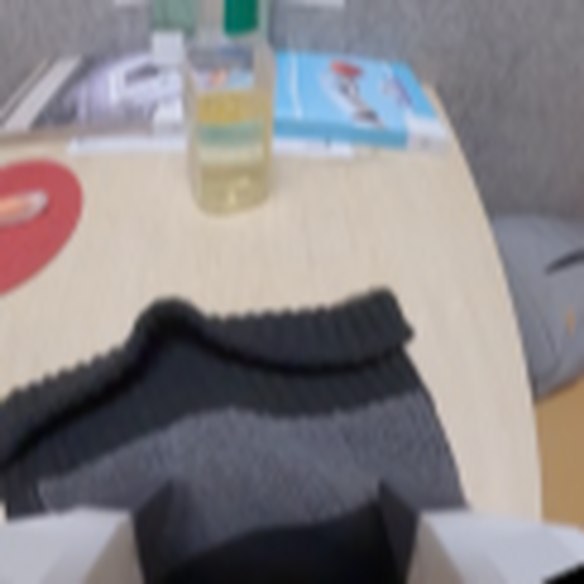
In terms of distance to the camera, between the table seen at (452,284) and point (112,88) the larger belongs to point (112,88).
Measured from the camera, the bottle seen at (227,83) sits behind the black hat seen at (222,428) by 56 mm.
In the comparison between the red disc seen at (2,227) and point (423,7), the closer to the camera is the red disc seen at (2,227).
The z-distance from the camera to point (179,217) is 321 mm.
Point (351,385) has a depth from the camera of 225 mm.
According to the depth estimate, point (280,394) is 218 mm from the camera.
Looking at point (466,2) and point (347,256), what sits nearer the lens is point (347,256).
